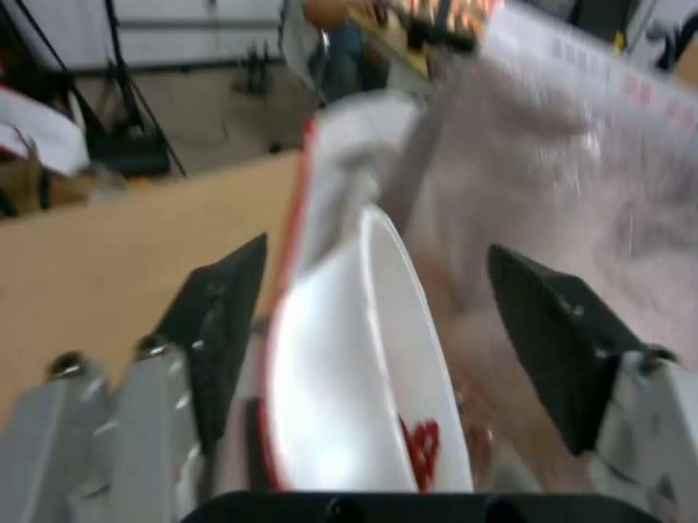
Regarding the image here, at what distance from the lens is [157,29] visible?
8.051ft

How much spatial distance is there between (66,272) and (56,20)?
2512 millimetres

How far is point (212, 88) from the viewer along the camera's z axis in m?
2.619

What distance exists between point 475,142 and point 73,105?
2.319 m

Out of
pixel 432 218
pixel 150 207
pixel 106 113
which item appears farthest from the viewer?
pixel 106 113

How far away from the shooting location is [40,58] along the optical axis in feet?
6.980

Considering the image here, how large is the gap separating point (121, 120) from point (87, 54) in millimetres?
669

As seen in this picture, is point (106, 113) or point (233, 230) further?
point (106, 113)

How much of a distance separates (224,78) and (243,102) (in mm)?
327

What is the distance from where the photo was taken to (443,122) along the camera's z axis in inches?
12.55

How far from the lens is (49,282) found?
1.396 ft

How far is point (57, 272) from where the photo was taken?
0.436 m

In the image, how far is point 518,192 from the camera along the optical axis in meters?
0.307

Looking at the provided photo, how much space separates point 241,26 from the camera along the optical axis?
2.773 meters

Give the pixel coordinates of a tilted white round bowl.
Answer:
[350, 378]

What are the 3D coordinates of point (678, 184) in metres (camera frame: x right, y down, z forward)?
(0.233, -0.043, 0.249)

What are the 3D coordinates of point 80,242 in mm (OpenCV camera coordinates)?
(-361, -22, 472)

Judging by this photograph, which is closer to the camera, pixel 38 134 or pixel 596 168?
pixel 596 168
